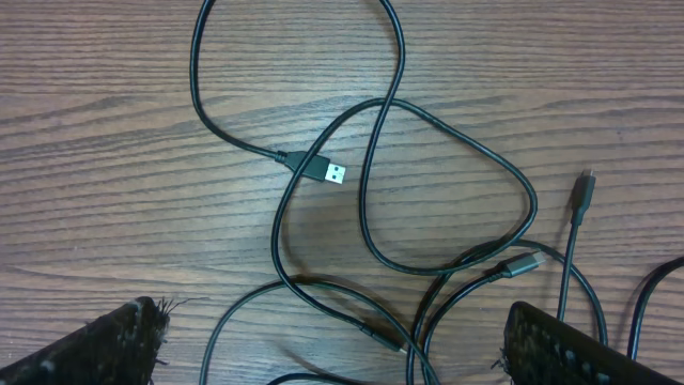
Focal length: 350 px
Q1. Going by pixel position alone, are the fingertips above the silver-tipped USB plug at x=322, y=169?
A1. No.

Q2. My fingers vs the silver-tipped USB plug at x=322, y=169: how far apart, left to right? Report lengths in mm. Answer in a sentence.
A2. To line the gripper up with the silver-tipped USB plug at x=322, y=169, it needs to move 12 mm left.

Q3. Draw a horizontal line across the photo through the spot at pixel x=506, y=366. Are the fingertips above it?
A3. Yes.

